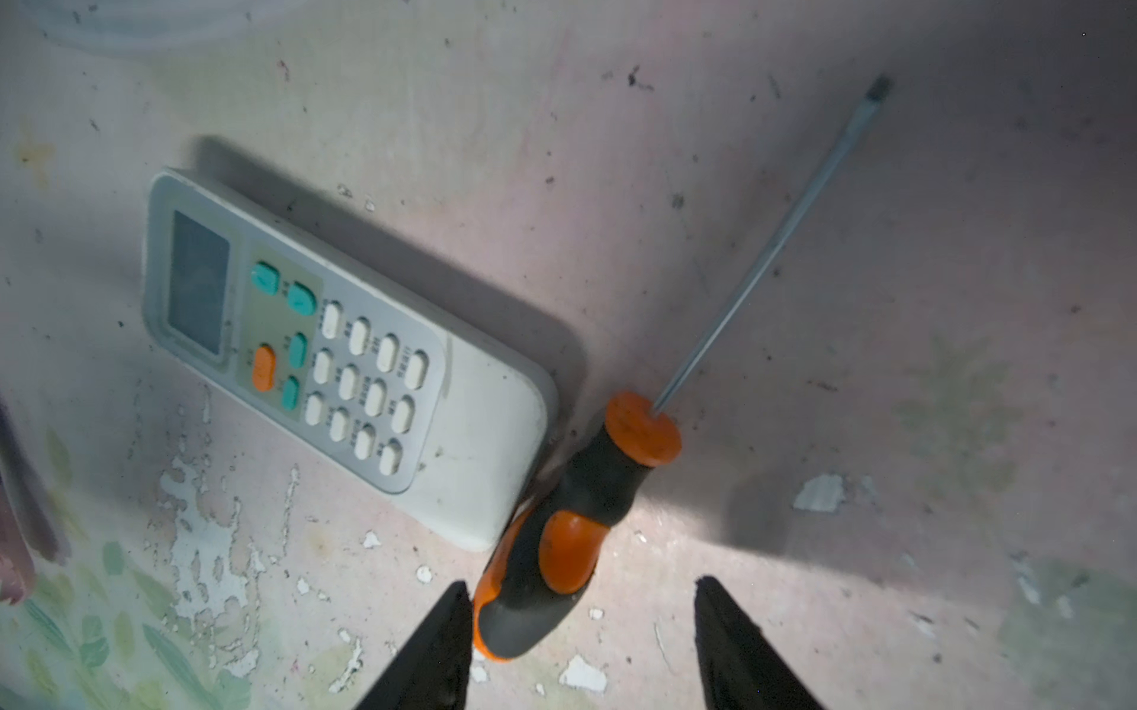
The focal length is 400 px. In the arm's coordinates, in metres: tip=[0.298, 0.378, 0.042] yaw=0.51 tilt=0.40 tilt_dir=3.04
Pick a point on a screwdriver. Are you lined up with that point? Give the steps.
Screwdriver: pixel (535, 580)
Where the gripper would land: (579, 587)
Gap right in the image ≈ -0.011 m
Gap up in the image ≈ 0.001 m
Image right, in the arm's axes = (cos(yaw), sin(yaw)) = (cos(0.51), sin(0.51)) = (0.873, 0.488)
Image up, in the arm's axes = (-sin(yaw), cos(yaw)) = (-0.488, 0.873)
Move = gap right * image right + gap up * image up = -0.011 * (0.873, 0.488) + 0.001 * (-0.488, 0.873) = (-0.010, -0.004) m
Target = tip + move = (0.298, 0.378) + (-0.010, -0.004) = (0.288, 0.374) m
Length of the move = sqrt((-0.010)^2 + (-0.004)^2) = 0.011 m
Lined up (within 0.02 m)? 0.011 < 0.02, so yes
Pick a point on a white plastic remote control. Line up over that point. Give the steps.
White plastic remote control: pixel (373, 376)
Where the gripper would land: (579, 587)
Gap right in the image ≈ -0.060 m
Gap up in the image ≈ 0.045 m
Image right, in the arm's axes = (cos(yaw), sin(yaw)) = (cos(0.51), sin(0.51)) = (0.873, 0.488)
Image up, in the arm's axes = (-sin(yaw), cos(yaw)) = (-0.488, 0.873)
Move = gap right * image right + gap up * image up = -0.060 * (0.873, 0.488) + 0.045 * (-0.488, 0.873) = (-0.074, 0.010) m
Target = tip + move = (0.298, 0.378) + (-0.074, 0.010) = (0.224, 0.388) m
Length of the move = sqrt((-0.074)^2 + 0.010^2) = 0.075 m
Lined up before the move (within 0.02 m)? 0.075 >= 0.02, so no
